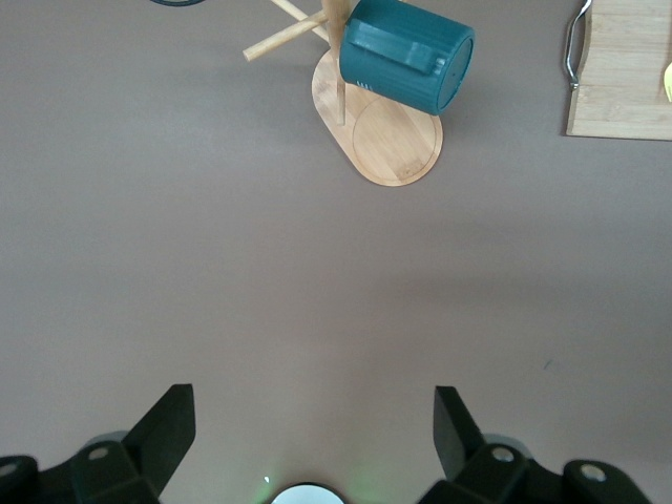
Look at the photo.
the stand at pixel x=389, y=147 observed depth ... 23.1 inches
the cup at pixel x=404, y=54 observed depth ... 12.8 inches
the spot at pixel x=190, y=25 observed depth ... 22.5 inches
